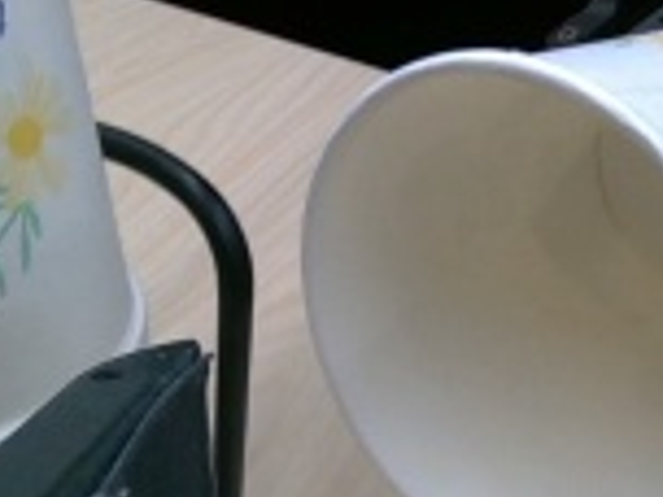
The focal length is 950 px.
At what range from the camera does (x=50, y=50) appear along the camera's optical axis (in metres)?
0.135

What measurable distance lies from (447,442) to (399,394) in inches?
0.41

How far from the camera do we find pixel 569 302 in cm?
15.9

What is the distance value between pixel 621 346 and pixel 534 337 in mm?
16

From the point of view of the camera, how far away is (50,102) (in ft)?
0.447

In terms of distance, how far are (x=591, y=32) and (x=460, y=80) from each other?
0.342 feet

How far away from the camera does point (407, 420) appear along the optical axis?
0.469 feet

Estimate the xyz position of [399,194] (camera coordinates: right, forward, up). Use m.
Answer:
(0.010, 0.136, 0.008)

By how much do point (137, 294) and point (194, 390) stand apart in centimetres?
8.6

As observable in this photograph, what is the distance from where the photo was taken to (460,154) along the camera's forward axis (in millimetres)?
139

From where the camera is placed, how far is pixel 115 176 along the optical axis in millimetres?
442

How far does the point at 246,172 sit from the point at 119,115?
7.7cm

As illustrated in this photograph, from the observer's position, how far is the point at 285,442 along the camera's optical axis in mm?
306

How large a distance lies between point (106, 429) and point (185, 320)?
280mm

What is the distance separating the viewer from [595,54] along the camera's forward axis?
113mm

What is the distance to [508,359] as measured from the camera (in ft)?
0.497

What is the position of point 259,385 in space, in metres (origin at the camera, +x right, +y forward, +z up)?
(-0.024, 0.329, -0.047)

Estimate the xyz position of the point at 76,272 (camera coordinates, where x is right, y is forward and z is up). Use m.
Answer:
(-0.037, 0.147, -0.004)
